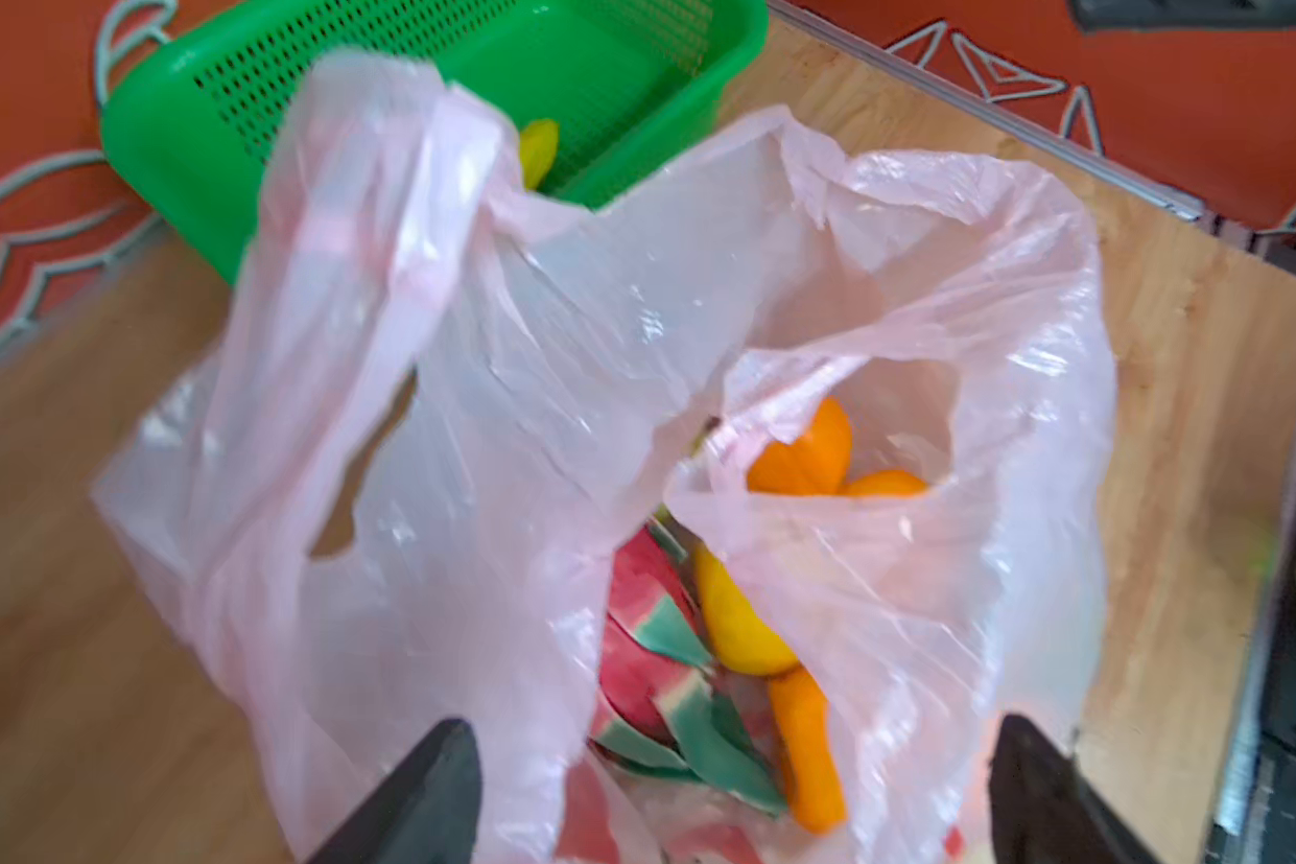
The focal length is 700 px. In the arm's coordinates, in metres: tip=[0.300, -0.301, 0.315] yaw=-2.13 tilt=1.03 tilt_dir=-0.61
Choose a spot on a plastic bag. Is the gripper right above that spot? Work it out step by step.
Plastic bag: at (750, 260)
Going straight down, the gripper lands at: (680, 805)
Offset right in the image ≈ 0.022 m
Offset up in the image ≈ 0.174 m
Image right, in the arm's axes = (cos(yaw), sin(yaw)) = (cos(-2.13), sin(-2.13)) = (-0.531, -0.848)
Image up, in the arm's axes = (-sin(yaw), cos(yaw)) = (0.848, -0.531)
Move = offset right × image right + offset up × image up = 0.022 × (-0.531, -0.848) + 0.174 × (0.848, -0.531) = (0.136, -0.111) m
New position = tip + move = (0.300, -0.301) + (0.136, -0.111) = (0.436, -0.412) m
Length of the move = √(0.136² + (-0.111)²) = 0.176 m
Lined up (within 0.02 m)? 0.176 ≥ 0.02, so no
